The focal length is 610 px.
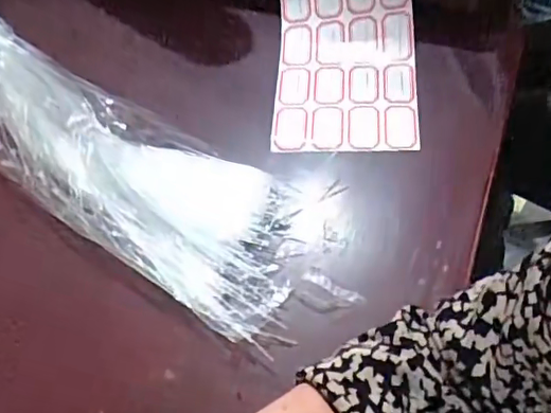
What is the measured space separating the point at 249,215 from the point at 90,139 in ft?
0.521

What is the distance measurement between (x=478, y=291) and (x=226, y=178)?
0.253m

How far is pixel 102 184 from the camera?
0.544m

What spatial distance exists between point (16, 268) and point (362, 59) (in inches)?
14.55

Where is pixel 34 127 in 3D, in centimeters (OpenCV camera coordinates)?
(-21.2, -6.6, 60.6)

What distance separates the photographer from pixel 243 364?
453mm

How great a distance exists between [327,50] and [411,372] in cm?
40.9

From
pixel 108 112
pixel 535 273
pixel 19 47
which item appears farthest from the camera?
pixel 19 47

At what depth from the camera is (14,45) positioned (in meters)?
0.666

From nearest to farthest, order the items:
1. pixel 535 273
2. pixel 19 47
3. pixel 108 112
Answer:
pixel 535 273, pixel 108 112, pixel 19 47

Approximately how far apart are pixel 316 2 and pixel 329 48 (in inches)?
1.77

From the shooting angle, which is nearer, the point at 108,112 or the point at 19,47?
the point at 108,112

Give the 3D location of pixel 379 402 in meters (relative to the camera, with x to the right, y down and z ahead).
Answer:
(0.060, 0.113, 0.333)

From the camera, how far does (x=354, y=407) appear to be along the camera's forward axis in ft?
1.086

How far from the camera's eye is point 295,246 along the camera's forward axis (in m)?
0.504

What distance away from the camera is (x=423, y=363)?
1.122 ft

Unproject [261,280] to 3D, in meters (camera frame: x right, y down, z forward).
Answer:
(-0.009, 0.060, 0.487)

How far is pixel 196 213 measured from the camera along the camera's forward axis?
518 millimetres

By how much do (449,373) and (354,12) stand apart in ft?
1.356

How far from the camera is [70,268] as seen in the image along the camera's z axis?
1.765 feet

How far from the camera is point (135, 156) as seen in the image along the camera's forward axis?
55.6cm
